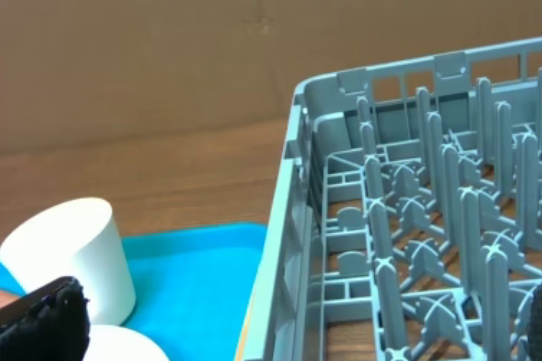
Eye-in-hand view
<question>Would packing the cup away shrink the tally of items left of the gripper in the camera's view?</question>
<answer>yes</answer>
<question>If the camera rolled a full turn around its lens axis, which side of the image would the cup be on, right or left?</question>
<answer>left</answer>
